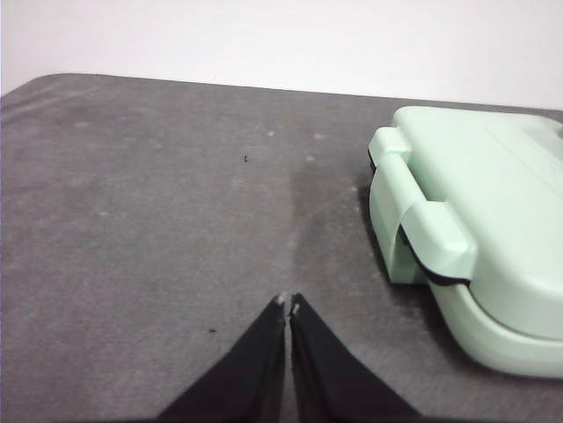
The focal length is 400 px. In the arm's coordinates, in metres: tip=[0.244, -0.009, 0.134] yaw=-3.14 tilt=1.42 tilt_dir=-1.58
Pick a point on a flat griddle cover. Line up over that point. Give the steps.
Flat griddle cover: pixel (484, 221)
Spot straight below the gripper: below the image
Error right in the image ≈ 0.112 m
Error up in the image ≈ 0.105 m
Image right, in the arm's axes = (cos(yaw), sin(yaw)) = (cos(-3.14), sin(-3.14)) = (-1.000, -0.002)
Image up, in the arm's axes = (-sin(yaw), cos(yaw)) = (0.002, -1.000)
Move = error right × image right + error up × image up = 0.112 × (-1.000, -0.002) + 0.105 × (0.002, -1.000) = (-0.112, -0.105) m
Goal = tip + move = (0.244, -0.009) + (-0.112, -0.105) = (0.132, -0.114) m
Distance to move = √((-0.112)² + (-0.105)²) = 0.154 m
Lined up before moving (within 0.02 m)? 0.154 ≥ 0.02, so no
